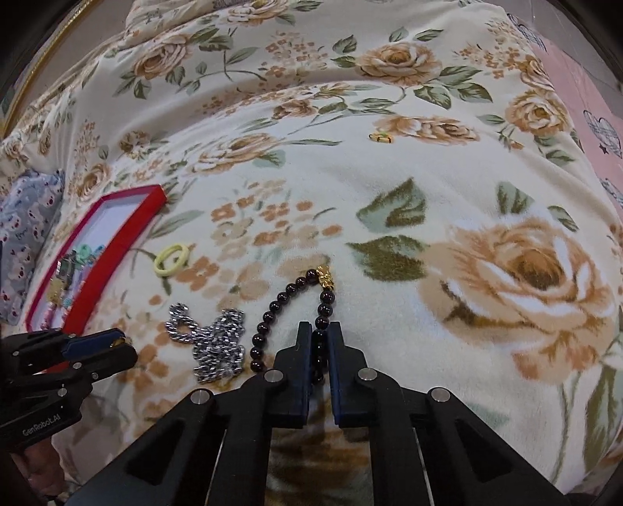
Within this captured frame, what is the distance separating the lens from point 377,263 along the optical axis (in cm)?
14.7

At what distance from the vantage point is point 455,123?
0.913 feet

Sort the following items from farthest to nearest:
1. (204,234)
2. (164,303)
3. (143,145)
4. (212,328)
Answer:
(143,145), (204,234), (164,303), (212,328)

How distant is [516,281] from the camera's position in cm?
11.5

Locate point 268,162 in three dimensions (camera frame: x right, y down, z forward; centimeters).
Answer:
(-5.6, -12.3, 25.9)

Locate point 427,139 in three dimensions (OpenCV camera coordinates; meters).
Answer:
(0.139, -0.160, 0.247)

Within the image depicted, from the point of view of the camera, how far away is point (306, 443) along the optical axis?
0.282 feet

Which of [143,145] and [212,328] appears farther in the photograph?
[143,145]

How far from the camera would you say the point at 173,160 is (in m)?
0.363

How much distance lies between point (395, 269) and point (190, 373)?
140mm

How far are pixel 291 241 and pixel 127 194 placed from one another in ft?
1.080

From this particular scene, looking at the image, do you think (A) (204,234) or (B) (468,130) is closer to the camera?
(A) (204,234)

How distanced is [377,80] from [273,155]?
35.6 cm

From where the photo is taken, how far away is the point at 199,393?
0.220ft

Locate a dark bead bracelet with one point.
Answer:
(278, 306)

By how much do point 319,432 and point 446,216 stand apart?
16.8cm

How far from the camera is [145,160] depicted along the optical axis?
16.85 inches

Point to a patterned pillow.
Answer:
(23,234)

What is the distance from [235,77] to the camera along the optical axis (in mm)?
395
